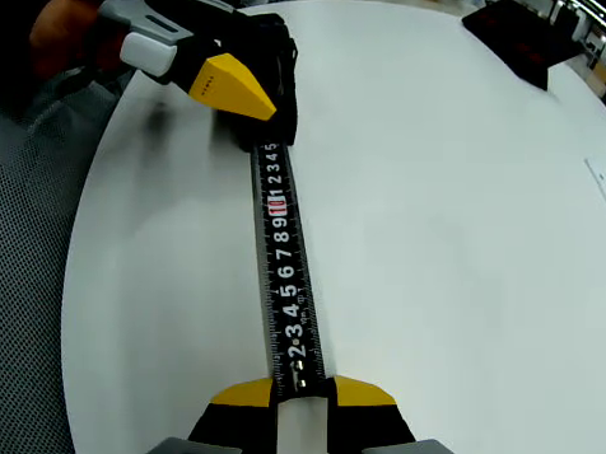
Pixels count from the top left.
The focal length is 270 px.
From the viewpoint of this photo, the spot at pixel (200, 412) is 11.2 cm away.
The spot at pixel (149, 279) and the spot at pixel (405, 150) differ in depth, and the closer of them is the spot at pixel (149, 279).
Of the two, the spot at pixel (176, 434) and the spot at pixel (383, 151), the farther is the spot at pixel (383, 151).
